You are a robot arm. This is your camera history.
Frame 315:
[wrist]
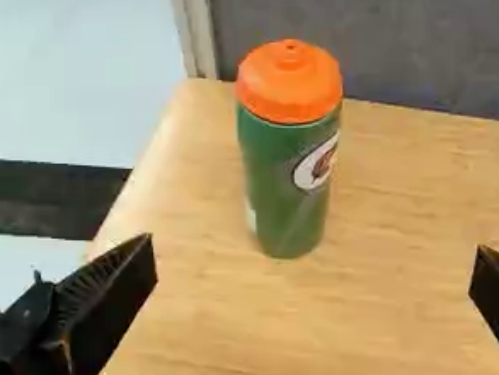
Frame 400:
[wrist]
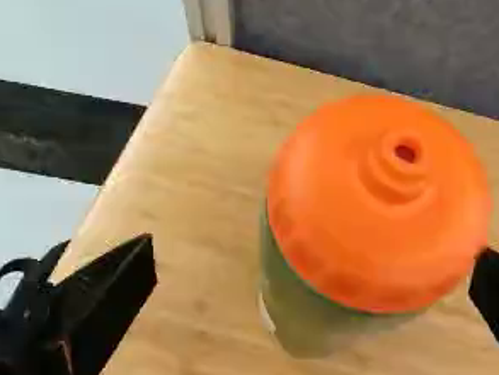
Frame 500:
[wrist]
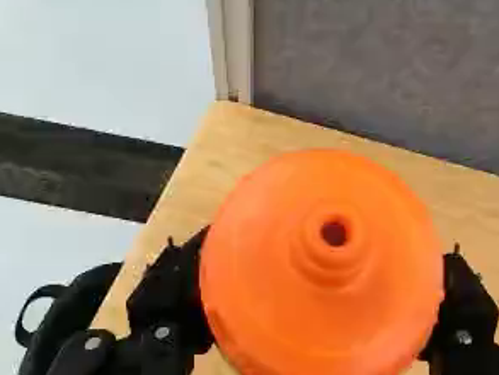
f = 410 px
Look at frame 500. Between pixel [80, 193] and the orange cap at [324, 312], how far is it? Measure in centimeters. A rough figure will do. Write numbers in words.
One hundred twenty-four centimetres
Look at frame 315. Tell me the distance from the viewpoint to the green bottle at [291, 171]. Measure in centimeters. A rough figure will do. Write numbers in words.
Twenty-nine centimetres
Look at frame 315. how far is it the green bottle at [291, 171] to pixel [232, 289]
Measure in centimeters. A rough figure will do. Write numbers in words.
Fifteen centimetres
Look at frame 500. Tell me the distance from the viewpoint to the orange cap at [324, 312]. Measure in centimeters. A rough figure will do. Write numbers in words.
Ten centimetres
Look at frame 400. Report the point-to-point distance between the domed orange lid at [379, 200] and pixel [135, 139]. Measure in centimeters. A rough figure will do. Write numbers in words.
Thirty centimetres
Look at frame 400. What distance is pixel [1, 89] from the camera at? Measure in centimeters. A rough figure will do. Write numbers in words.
One hundred twenty-seven centimetres
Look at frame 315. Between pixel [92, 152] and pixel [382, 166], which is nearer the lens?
Pixel [382, 166]
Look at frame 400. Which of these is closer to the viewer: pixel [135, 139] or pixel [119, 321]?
Pixel [119, 321]
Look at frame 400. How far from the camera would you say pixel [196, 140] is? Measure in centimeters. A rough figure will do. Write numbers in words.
Thirty-seven centimetres
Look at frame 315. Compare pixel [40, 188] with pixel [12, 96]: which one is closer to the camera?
Pixel [40, 188]
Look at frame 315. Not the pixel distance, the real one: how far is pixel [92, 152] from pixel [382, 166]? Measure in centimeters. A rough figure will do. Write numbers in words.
One hundred twenty-one centimetres
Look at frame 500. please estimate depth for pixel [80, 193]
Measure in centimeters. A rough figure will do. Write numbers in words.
One hundred twenty-four centimetres
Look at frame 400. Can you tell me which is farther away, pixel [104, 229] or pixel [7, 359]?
Pixel [104, 229]
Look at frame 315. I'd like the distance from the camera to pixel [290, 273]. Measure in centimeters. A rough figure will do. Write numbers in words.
Forty centimetres
